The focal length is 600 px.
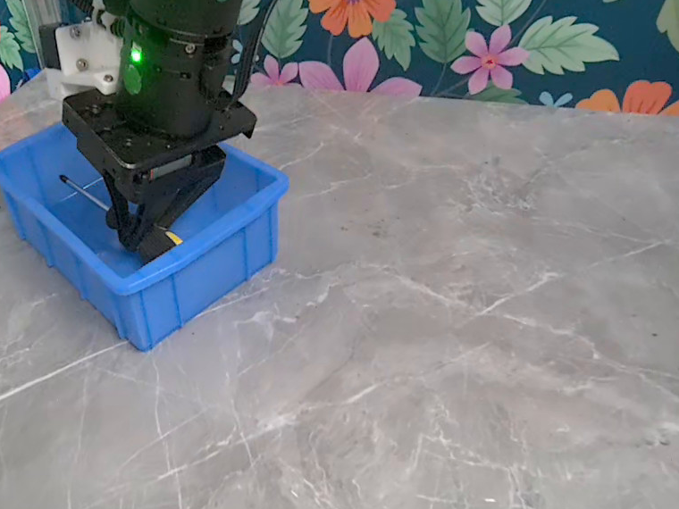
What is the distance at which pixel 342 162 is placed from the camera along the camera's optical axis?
522 millimetres

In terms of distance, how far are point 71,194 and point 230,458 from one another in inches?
10.40

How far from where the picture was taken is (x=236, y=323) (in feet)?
1.234

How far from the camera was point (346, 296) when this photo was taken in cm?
39.8

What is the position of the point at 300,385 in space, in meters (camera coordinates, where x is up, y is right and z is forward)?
(-0.070, -0.025, 0.341)

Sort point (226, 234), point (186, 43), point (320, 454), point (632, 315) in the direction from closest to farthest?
point (186, 43) → point (320, 454) → point (226, 234) → point (632, 315)

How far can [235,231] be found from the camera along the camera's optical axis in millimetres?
352

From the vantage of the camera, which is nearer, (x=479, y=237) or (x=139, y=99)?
(x=139, y=99)

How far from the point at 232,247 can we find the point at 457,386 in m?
0.148

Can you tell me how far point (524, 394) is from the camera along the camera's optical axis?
0.345 m

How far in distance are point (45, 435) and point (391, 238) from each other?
0.261 m

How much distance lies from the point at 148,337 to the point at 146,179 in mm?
91

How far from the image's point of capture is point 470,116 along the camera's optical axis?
0.574 metres

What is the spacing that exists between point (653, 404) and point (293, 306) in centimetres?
19.2

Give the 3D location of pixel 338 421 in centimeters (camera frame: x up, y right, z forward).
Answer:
(-8.4, -0.4, 32.5)

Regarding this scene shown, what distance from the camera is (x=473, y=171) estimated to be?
1.661 feet

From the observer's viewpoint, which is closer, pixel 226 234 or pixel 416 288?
pixel 226 234

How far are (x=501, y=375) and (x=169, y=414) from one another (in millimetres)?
183

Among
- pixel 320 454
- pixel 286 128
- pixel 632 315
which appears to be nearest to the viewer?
pixel 320 454

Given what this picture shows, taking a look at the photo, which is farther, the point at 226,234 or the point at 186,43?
the point at 226,234

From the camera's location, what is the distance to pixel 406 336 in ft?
1.225

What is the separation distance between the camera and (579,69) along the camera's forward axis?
60.1 cm

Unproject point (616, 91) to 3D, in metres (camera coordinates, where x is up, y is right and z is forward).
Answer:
(0.133, 0.232, 0.608)
